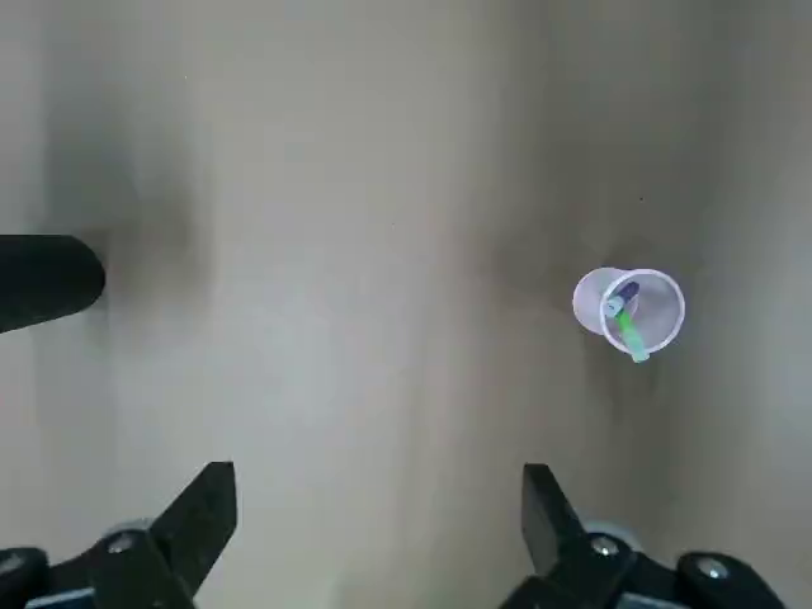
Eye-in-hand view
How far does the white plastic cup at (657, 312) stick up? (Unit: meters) 0.091
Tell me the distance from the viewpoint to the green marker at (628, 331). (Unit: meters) 0.535
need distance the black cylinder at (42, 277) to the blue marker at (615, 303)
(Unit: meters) 0.584
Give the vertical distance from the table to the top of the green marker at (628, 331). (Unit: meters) 0.103
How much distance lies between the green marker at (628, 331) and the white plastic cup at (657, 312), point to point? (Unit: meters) 0.044
